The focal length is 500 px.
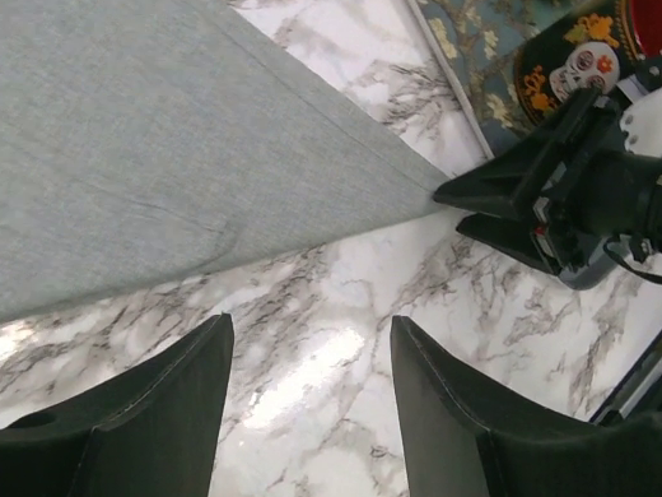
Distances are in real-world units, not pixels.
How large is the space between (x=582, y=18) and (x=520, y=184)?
0.586ft

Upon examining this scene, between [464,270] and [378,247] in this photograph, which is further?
[464,270]

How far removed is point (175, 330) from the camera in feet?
1.005

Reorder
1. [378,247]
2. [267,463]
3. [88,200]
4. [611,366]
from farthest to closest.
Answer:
[611,366] → [378,247] → [267,463] → [88,200]

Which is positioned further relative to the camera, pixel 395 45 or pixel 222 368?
pixel 395 45

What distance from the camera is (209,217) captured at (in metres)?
0.324

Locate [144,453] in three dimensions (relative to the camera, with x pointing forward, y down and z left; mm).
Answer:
(80, 33, 30)

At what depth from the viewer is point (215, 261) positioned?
1.055ft

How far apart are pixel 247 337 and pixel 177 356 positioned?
0.220 meters

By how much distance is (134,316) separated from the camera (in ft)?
0.977

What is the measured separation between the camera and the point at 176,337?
306 millimetres

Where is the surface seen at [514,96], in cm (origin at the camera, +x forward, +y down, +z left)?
(46.1, -14.0, -16.9)

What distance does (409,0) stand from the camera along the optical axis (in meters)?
0.425

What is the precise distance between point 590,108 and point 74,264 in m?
0.334

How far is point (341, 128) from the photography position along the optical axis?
0.382 metres

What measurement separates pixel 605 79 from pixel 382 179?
0.184 meters

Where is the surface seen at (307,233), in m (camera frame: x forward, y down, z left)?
(0.354, -0.010, 0.017)

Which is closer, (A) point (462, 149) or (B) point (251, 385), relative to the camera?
(B) point (251, 385)

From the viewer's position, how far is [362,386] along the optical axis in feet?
1.168

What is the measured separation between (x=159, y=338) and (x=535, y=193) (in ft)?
0.836

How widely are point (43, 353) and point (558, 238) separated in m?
0.319

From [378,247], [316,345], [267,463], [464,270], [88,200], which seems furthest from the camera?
[464,270]

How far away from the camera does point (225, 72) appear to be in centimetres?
34.7
